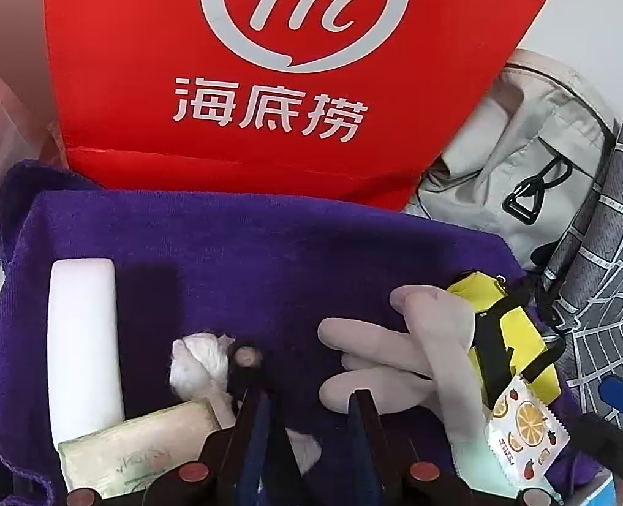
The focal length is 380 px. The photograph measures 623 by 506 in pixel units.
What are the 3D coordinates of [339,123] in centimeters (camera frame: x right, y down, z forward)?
(1.5, -6.9, 19.2)

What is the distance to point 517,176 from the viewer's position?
254 mm

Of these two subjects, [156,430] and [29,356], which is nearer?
[156,430]

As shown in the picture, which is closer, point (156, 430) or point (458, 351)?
point (156, 430)

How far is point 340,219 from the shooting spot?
234mm

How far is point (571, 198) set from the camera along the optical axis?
0.250 m

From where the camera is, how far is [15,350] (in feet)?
0.423

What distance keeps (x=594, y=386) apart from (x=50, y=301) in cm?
39.8

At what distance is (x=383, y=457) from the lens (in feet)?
0.248

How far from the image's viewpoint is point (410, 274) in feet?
0.848

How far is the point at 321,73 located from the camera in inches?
6.48

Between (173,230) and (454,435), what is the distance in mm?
190

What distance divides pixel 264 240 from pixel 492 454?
18.1 centimetres

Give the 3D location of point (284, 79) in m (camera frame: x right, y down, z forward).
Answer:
(-0.012, -0.083, 0.165)

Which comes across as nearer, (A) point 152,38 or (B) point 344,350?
(A) point 152,38

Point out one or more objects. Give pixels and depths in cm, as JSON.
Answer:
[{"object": "white sponge block", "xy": [84, 339], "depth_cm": 12.3}, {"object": "green tissue pack", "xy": [136, 446], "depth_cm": 9.1}, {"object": "crumpled white wad", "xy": [204, 364], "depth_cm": 16.3}, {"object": "fruit-printed sachet", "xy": [525, 431], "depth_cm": 17.6}, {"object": "red paper bag", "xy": [314, 33], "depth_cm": 14.6}, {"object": "purple towel", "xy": [253, 272], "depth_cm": 22.2}]

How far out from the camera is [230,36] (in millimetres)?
142

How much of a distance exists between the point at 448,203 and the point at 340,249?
4.49 inches
